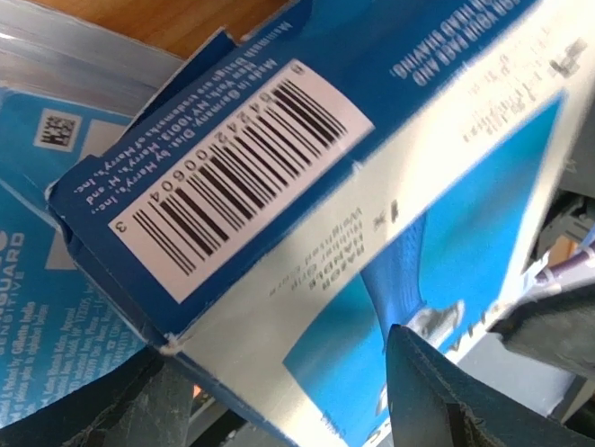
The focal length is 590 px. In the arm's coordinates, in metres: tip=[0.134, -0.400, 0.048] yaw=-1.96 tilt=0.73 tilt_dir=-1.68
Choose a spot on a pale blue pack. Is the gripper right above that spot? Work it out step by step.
Pale blue pack: at (14, 327)
Going straight down, the gripper lands at: (291, 340)
Error right in the picture: about -0.056 m
Error up in the picture: about 0.026 m
Picture right, in the arm's axes = (cos(yaw), sin(yaw)) = (cos(-1.96), sin(-1.96)) = (-0.379, -0.925)
Picture up, in the arm's axes = (-sin(yaw), cos(yaw)) = (0.925, -0.379)
Move = error right * picture right + error up * picture up = -0.056 * (-0.379, -0.925) + 0.026 * (0.925, -0.379) = (0.045, 0.042) m
Goal = tip + move = (0.134, -0.400) + (0.045, 0.042) = (0.179, -0.358) m
Distance to move = sqrt(0.045^2 + 0.042^2) = 0.062 m
Lined up (within 0.02 m)? 0.062 >= 0.02, so no
